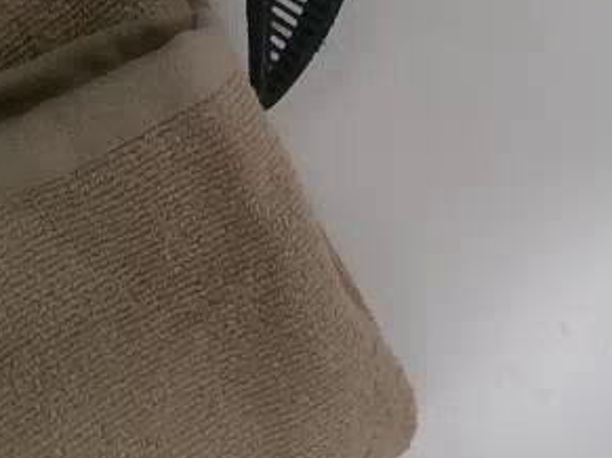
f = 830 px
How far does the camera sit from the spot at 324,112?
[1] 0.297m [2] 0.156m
[1]
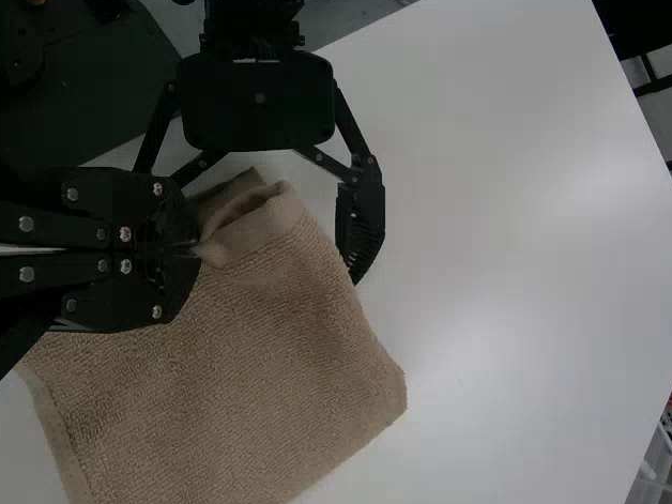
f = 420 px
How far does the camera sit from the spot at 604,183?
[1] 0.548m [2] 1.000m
[1]
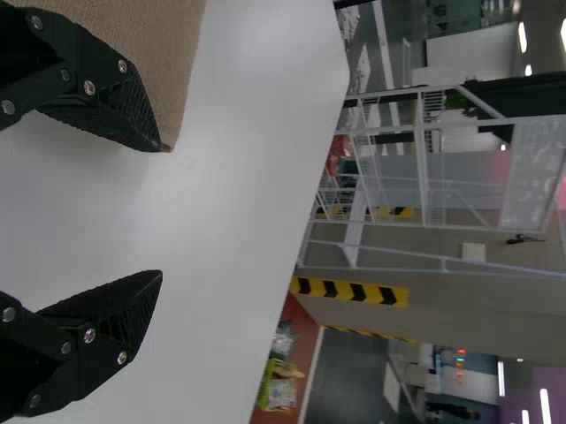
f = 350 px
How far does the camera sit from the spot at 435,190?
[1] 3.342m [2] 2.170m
[2]
